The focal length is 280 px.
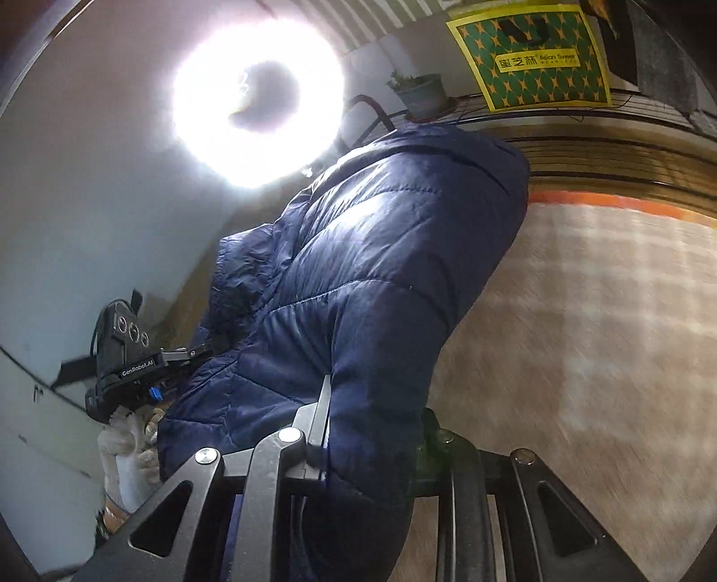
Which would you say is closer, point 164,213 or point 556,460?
point 556,460

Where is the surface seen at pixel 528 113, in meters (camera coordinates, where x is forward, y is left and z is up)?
(0.430, -0.393, 0.453)

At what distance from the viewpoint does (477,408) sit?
0.152m

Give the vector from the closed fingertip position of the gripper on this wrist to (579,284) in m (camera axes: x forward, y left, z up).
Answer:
(0.015, -0.150, 0.053)

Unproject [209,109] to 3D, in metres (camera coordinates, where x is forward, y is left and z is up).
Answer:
(0.294, 0.231, 0.305)

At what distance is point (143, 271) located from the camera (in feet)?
6.569

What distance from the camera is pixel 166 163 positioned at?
1.707 meters

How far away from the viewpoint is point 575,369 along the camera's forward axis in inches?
4.93

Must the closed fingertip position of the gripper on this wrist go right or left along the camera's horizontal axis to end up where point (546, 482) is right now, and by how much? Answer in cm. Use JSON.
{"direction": "right", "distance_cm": 4.7}

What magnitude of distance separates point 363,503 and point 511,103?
73.3 centimetres

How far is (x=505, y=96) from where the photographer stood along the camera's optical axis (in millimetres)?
423

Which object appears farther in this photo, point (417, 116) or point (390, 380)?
point (417, 116)

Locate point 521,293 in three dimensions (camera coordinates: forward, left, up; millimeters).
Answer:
(170, -113, 10)

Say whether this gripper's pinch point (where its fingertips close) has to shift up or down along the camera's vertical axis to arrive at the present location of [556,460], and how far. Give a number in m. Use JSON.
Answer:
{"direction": "down", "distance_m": 0.049}

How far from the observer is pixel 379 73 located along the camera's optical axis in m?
0.605

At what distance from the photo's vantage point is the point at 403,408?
76 mm

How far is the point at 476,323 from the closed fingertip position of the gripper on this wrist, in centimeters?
9.9

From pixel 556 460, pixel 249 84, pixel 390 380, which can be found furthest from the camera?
pixel 249 84

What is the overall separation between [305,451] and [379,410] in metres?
0.025

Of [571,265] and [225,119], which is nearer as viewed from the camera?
[571,265]

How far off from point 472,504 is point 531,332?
141 mm

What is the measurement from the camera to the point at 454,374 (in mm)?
173

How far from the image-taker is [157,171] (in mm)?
1686

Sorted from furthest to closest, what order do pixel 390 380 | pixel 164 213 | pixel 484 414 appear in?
1. pixel 164 213
2. pixel 484 414
3. pixel 390 380

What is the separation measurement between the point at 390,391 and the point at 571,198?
9.24 inches

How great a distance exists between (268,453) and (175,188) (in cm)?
265.2

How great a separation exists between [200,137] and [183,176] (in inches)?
86.69
